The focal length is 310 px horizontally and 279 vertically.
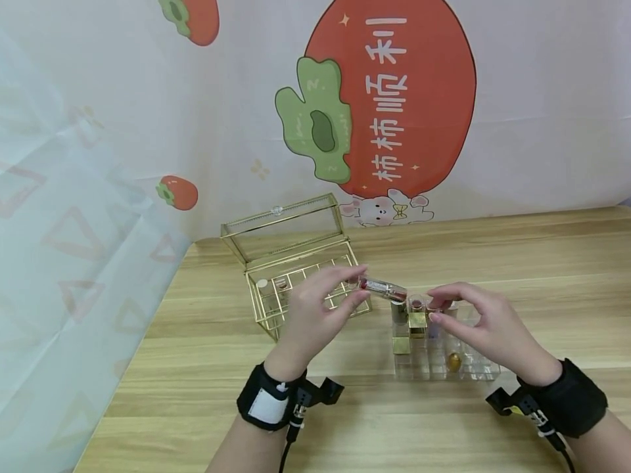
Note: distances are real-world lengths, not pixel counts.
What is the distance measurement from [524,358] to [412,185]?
0.383 metres

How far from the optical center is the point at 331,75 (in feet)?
1.426

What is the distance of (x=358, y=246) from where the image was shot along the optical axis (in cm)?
65.1

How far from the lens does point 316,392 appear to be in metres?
0.360

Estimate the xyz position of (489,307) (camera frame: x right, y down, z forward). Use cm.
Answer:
(18.6, 8.5, 31.1)

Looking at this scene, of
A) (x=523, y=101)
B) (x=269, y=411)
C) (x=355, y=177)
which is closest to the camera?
(x=269, y=411)

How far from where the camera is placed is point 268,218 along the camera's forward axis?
1.607 feet

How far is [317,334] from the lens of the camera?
33.5 centimetres

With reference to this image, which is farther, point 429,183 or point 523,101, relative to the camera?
point 429,183

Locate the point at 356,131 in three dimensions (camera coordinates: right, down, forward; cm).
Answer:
(7.3, -20.8, 54.5)

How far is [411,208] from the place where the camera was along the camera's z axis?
2.107ft

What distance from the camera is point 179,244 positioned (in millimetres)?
770

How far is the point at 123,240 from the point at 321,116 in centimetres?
45.8

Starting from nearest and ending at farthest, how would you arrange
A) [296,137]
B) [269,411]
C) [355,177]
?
[269,411]
[296,137]
[355,177]

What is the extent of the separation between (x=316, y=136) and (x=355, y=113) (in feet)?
0.267

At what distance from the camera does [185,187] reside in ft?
1.985

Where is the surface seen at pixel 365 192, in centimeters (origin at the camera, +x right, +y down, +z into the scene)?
(10.6, -10.3, 63.8)

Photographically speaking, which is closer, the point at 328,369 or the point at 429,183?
the point at 328,369

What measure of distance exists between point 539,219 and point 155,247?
2.675 feet

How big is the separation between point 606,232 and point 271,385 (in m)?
0.668

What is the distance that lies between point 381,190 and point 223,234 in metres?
0.314

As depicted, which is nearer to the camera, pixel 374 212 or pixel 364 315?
pixel 364 315

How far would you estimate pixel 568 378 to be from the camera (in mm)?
281
